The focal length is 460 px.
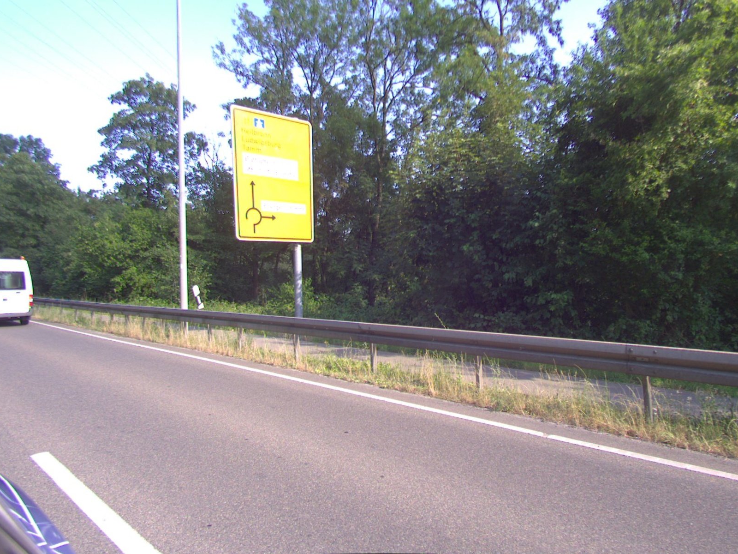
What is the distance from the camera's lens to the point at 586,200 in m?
8.16

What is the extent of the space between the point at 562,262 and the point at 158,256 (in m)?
23.4

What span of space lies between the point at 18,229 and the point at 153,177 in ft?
70.8

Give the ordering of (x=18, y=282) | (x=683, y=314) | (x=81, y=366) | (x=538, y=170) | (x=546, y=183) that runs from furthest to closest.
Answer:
1. (x=18, y=282)
2. (x=538, y=170)
3. (x=546, y=183)
4. (x=81, y=366)
5. (x=683, y=314)

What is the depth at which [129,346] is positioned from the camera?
1112 centimetres

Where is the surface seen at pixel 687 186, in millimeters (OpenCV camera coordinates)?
(5238, -1442, 7365)

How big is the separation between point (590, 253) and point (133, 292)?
80.7 ft

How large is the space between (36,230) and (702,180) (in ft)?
170

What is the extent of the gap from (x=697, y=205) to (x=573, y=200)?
6.33 ft

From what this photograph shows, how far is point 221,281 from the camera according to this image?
99.9 ft

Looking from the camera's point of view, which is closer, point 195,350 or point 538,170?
point 195,350

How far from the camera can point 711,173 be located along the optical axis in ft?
23.2

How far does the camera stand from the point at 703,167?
6.75 m

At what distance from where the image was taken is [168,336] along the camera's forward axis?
1211 cm

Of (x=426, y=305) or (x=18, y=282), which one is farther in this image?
(x=18, y=282)

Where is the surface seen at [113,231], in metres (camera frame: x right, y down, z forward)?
(-16.16, -2.78, 29.83)

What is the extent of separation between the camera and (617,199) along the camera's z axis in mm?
7815

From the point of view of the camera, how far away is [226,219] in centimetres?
3801

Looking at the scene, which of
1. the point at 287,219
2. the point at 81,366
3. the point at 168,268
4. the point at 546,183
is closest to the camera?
the point at 81,366

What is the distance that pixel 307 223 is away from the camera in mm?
13164

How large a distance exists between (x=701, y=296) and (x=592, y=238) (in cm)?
207

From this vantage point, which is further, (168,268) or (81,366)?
(168,268)

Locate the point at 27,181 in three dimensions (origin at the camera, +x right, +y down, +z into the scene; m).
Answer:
(-30.87, -8.43, 42.88)
